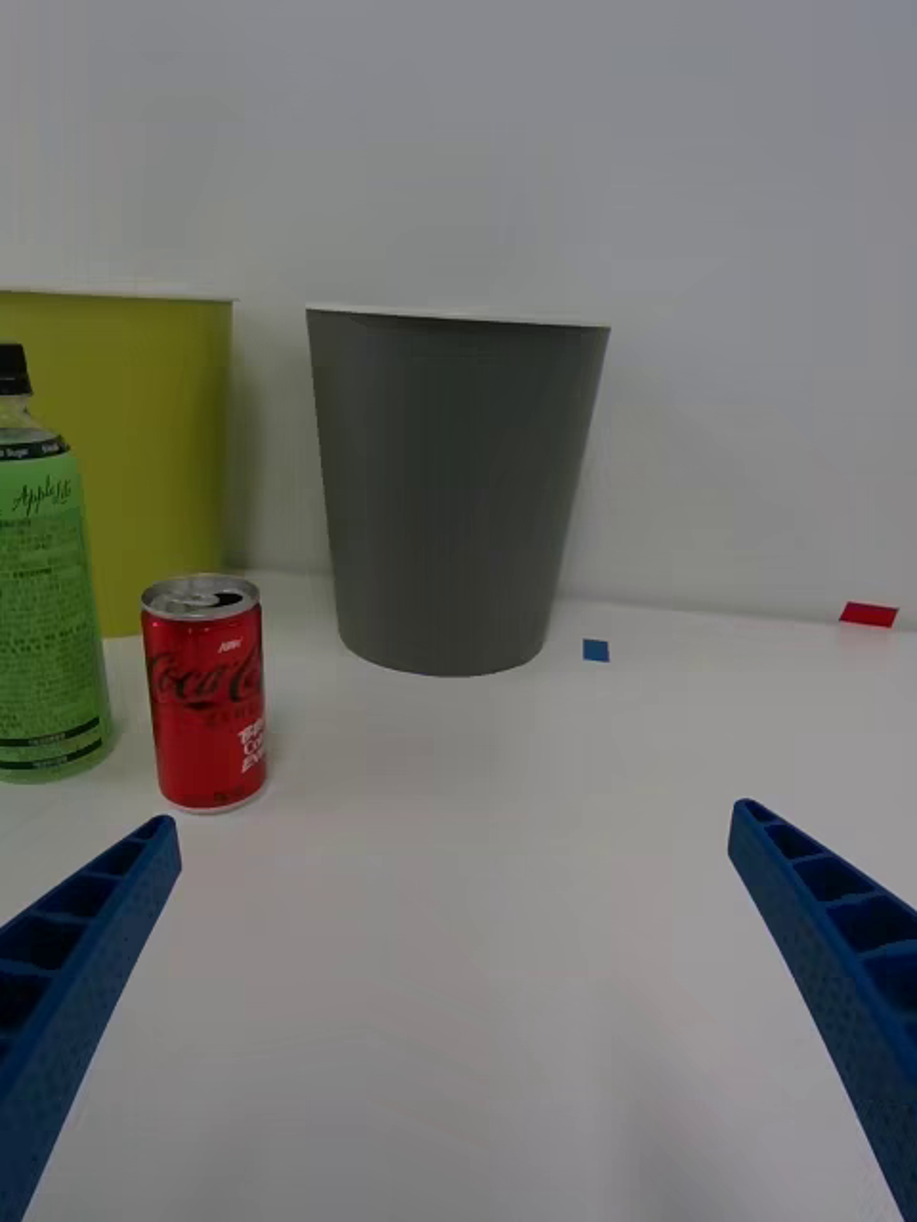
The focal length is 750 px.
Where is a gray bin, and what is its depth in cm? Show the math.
Position in the image: (449, 485)
Opposite edges: (435, 674), (457, 320)
Size in pixels = sqrt((457 - 435)^2 + (674 - 320)^2) = 355 px
True size: about 22.6 cm
Depth = focal length * true size / size in pixels = 750 * 22.6 / 355 = 47.7 cm
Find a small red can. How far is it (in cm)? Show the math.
Position in the image: (205, 673)
Opposite edges: (200, 575), (208, 810)
Size in pixels = sqrt((208 - 200)^2 + (810 - 575)^2) = 235 px
True size: about 11.2 cm
Depth = focal length * true size / size in pixels = 750 * 11.2 / 235 = 35.7 cm
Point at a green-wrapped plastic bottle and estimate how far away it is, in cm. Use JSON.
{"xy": [52, 673], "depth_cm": 35.4}
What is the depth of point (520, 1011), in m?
0.269
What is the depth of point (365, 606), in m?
0.507
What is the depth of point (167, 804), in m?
0.362
